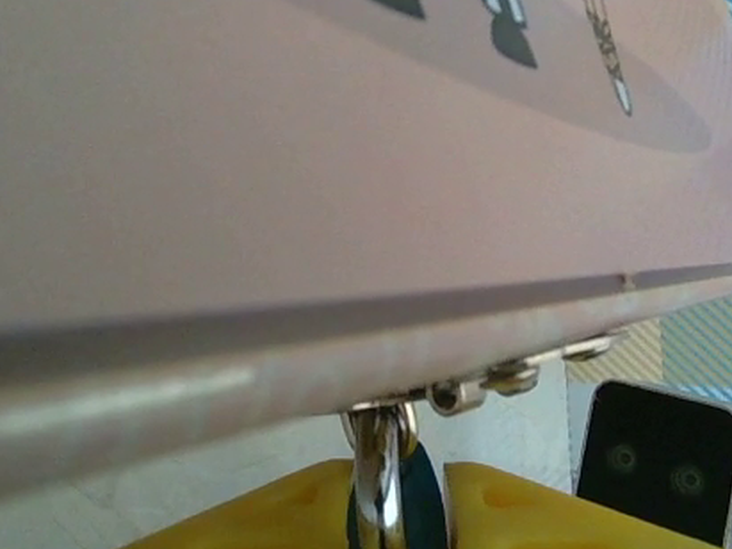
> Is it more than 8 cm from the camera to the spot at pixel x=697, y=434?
Yes.
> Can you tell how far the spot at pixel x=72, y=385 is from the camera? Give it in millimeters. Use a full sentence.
The spot at pixel x=72, y=385 appears at a camera distance of 41 mm.
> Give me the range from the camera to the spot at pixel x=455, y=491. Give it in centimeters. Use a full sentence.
The depth of the spot at pixel x=455, y=491 is 8.0 cm.
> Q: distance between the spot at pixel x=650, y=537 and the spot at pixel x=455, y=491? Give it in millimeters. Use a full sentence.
The distance from the spot at pixel x=650, y=537 to the spot at pixel x=455, y=491 is 21 mm.
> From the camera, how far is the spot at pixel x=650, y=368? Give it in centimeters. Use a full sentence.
The z-distance from the camera to the spot at pixel x=650, y=368 is 64.0 cm.
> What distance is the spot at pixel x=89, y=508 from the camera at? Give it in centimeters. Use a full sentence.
Along the camera's viewing axis, the spot at pixel x=89, y=508 is 18.0 cm out.
